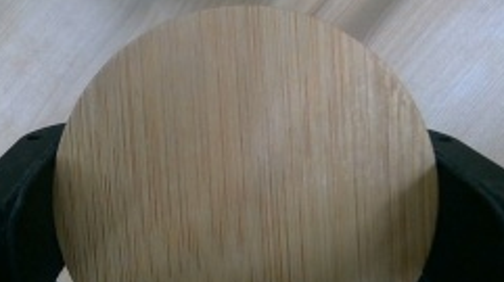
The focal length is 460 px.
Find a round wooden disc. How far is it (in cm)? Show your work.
Pixel: (245, 193)
Opposite edges: (55, 192), (436, 192)
Apparent span = 436 - 55 = 381 px
Physical span ≈ 6.1 cm
Distance from the camera = focal length * physical span / apparent span = 460 * 6.1 / 381 = 7.4 cm
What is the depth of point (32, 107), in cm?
31.6
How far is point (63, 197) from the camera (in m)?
0.07
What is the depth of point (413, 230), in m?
0.07
